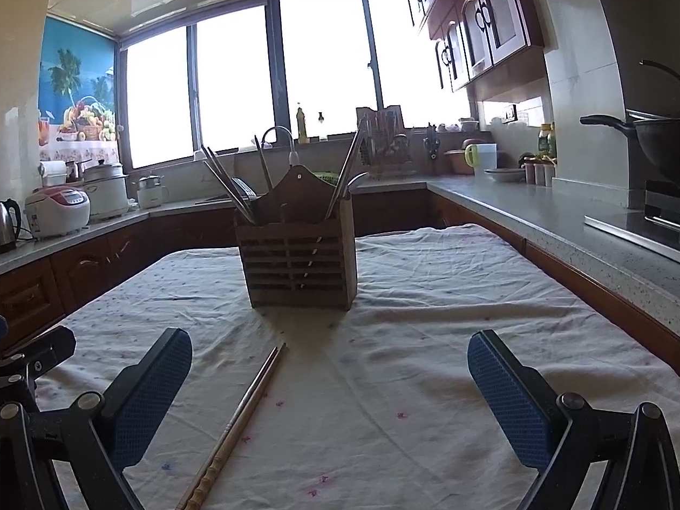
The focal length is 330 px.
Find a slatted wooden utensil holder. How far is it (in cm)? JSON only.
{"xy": [298, 259], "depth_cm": 41.3}
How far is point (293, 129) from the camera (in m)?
2.125
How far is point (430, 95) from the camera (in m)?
2.001
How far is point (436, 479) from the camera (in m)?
0.151
